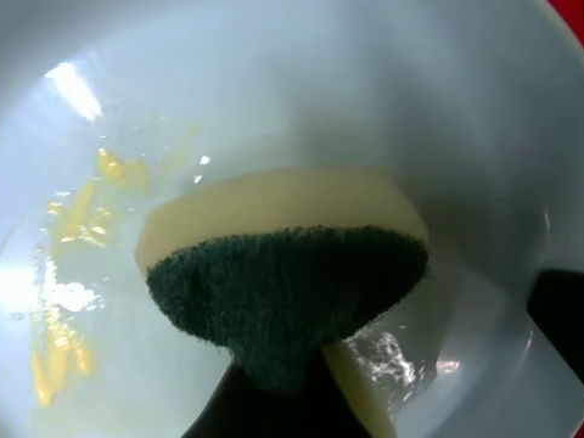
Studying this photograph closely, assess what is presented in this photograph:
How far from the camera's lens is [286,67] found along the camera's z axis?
0.088 m

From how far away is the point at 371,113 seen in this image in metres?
0.093

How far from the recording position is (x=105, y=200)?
0.305ft

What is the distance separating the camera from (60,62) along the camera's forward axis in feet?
0.268

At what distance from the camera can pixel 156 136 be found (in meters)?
0.090

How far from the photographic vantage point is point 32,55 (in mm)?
80

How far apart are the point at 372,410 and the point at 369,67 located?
9.3 centimetres

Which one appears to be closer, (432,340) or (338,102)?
(338,102)

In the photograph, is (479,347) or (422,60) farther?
(479,347)

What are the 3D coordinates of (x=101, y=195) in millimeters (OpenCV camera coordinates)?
(-45, -6, 92)

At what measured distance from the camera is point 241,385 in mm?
70

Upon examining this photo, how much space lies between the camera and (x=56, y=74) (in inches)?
3.25

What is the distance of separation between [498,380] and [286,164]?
8.6cm

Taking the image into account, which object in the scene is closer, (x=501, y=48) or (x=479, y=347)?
(x=501, y=48)

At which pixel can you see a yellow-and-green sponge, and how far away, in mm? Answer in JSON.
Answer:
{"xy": [287, 274], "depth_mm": 71}

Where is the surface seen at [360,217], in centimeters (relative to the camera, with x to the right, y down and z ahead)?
(1.7, 0.0, 9.9)

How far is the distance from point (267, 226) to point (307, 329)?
32 mm

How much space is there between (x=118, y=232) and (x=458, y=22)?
0.306 feet
